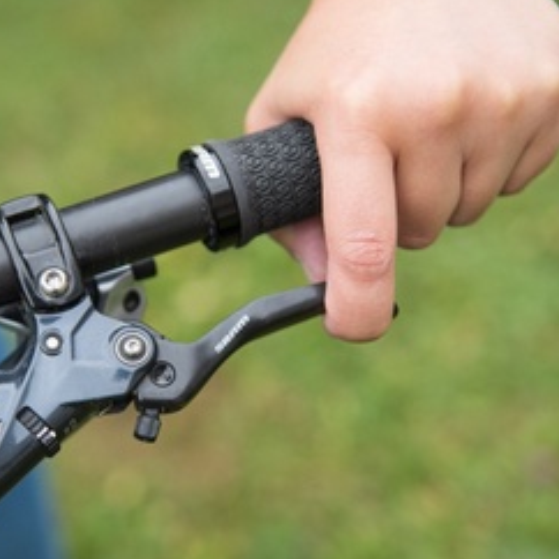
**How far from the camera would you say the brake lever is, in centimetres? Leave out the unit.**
60.7

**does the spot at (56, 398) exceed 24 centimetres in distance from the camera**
Yep

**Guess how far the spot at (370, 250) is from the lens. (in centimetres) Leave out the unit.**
61.8

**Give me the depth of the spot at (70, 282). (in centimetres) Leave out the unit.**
59.6

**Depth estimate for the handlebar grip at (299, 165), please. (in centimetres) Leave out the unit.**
62.4

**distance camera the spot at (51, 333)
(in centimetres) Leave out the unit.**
59.3

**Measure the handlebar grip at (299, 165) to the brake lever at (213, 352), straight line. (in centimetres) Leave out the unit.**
6.5

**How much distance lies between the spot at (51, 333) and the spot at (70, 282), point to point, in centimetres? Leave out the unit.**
1.6

